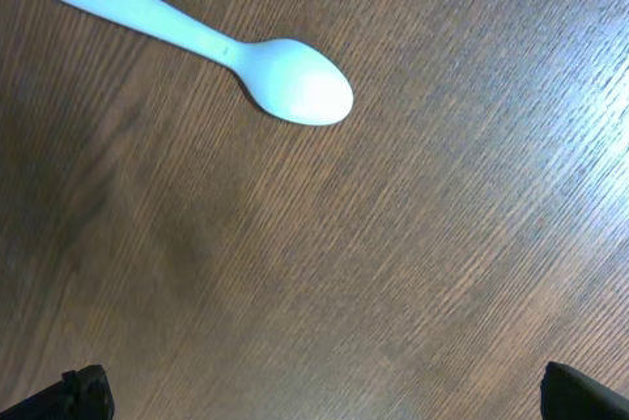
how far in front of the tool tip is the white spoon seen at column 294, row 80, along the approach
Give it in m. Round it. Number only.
0.13
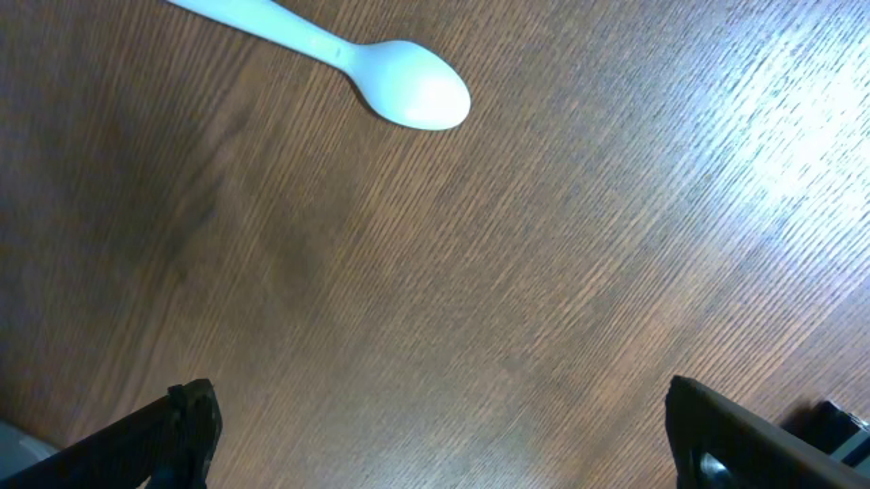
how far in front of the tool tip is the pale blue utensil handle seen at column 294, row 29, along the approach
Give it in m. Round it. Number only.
0.14
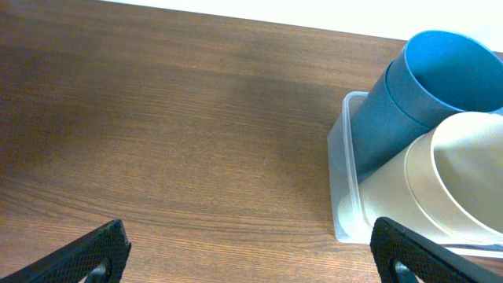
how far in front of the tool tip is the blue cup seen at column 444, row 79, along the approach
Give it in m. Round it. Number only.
0.20
